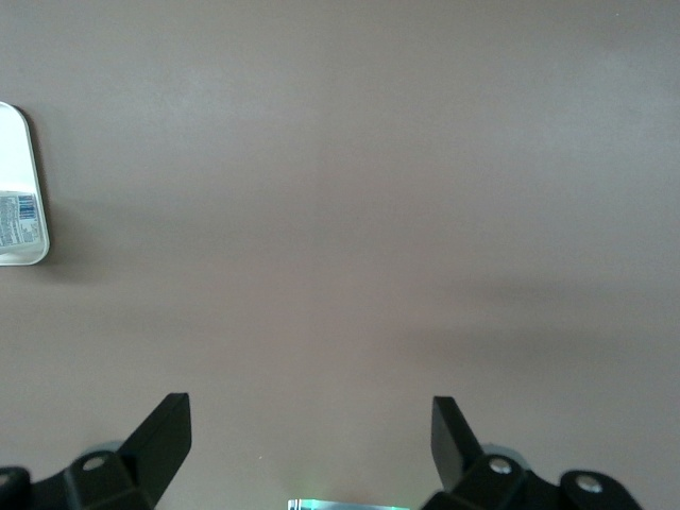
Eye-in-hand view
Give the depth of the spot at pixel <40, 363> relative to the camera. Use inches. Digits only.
24.7

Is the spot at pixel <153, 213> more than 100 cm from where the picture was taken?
no

